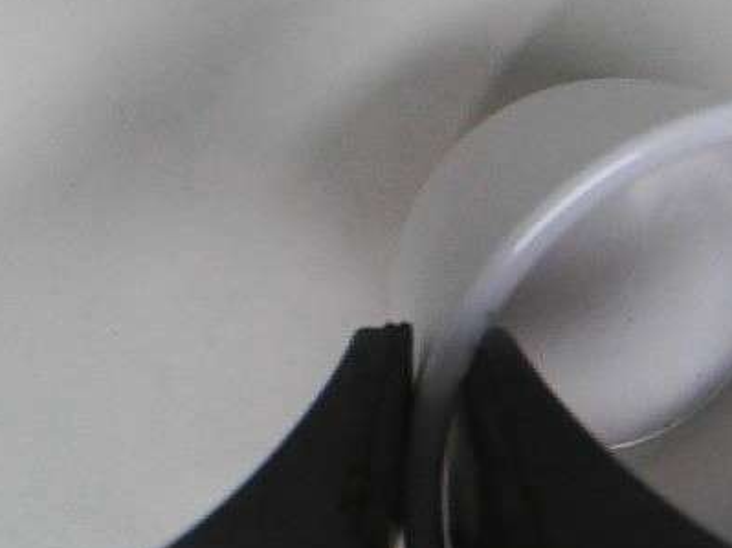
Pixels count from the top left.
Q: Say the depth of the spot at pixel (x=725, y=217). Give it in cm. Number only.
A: 17.5
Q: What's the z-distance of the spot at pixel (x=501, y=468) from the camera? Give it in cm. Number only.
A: 8.7
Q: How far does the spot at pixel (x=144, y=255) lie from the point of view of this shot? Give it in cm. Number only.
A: 20.0
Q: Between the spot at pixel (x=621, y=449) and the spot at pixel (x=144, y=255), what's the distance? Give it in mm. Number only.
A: 110
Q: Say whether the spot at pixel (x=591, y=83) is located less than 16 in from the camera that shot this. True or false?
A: True.
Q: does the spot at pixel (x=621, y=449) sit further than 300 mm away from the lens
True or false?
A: False.
